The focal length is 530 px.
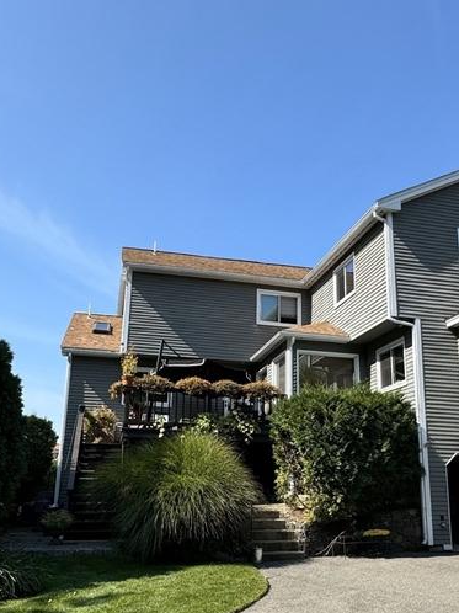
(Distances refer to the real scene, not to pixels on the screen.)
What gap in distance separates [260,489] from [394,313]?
5.61 meters

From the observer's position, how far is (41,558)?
888 centimetres

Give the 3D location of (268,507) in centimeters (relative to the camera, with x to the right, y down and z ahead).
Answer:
(91, 466, 1188)

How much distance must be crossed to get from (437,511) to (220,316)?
9676 mm

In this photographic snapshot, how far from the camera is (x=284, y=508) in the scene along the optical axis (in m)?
11.7

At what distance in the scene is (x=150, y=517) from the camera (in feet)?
28.9

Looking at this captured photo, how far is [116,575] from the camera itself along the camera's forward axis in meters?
7.90

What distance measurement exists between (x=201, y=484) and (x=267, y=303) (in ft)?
36.5

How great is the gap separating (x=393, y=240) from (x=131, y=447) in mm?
8618

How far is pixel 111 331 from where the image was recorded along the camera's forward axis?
66.8 ft

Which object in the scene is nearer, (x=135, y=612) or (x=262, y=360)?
(x=135, y=612)

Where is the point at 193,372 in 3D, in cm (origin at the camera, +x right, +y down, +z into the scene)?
(-108, 203, 1604)

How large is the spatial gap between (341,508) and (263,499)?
177cm

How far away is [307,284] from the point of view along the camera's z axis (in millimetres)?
19585

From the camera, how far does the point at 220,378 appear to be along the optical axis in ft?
52.9

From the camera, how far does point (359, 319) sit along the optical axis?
50.1 ft

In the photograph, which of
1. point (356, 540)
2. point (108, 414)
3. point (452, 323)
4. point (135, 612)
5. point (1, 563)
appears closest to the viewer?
point (135, 612)

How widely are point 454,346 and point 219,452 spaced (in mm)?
7159

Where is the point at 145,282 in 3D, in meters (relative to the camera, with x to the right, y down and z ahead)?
(-2.90, -0.80, 18.60)

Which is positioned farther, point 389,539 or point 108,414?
point 108,414

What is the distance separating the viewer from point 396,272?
13.9 metres

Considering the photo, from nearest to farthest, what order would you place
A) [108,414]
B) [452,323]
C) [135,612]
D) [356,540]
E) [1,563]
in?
[135,612], [1,563], [356,540], [452,323], [108,414]

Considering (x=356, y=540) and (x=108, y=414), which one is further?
(x=108, y=414)
